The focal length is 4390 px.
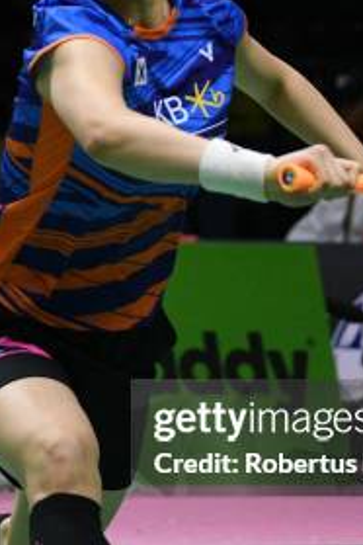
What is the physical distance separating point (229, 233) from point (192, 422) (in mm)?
7746

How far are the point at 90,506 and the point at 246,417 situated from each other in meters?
11.7

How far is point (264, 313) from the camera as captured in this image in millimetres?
19195

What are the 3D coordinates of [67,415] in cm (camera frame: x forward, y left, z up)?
(734, 19, -24)

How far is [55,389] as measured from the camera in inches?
296

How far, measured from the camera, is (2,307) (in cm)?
791

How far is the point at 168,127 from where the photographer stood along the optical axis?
683 centimetres

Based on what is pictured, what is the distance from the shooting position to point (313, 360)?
1925 centimetres

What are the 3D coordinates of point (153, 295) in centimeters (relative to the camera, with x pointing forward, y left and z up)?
(801, 5, -4)

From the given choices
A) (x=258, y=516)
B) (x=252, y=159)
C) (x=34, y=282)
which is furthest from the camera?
(x=258, y=516)

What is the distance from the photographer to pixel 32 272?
7.83 m

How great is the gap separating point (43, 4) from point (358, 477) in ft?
38.3

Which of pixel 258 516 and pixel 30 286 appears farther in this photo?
pixel 258 516

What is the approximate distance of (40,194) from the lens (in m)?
7.72

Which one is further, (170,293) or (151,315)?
(170,293)

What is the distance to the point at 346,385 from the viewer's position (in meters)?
19.4

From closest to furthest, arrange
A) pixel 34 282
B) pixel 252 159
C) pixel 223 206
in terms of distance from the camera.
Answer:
pixel 252 159 < pixel 34 282 < pixel 223 206

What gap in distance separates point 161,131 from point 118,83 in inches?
17.1

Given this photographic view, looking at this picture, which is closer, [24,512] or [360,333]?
[24,512]

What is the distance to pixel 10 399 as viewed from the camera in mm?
7412

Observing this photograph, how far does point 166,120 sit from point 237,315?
37.8ft

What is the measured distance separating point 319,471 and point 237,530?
9.75ft

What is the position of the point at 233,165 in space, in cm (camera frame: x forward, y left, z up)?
(658, -8, 16)
